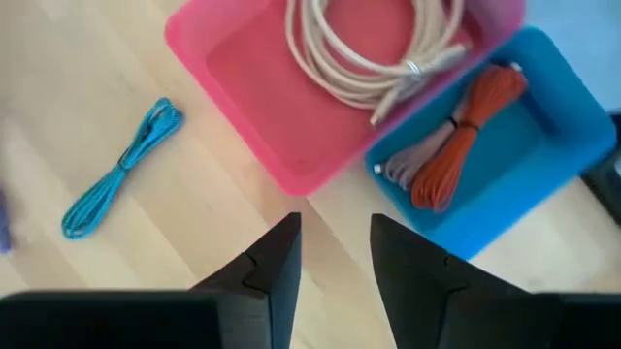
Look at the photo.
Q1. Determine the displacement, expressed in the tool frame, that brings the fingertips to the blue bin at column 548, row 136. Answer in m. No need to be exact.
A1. 0.23 metres to the right; 0.02 metres down; 0.22 metres forward.

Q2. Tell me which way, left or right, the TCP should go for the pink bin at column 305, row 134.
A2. Left.

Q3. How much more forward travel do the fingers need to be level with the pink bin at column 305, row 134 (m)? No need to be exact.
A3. 0.22 metres.

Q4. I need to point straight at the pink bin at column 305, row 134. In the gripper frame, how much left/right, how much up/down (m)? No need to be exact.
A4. 0.01 metres to the left; 0.02 metres down.

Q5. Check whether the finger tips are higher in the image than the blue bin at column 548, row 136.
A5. No.

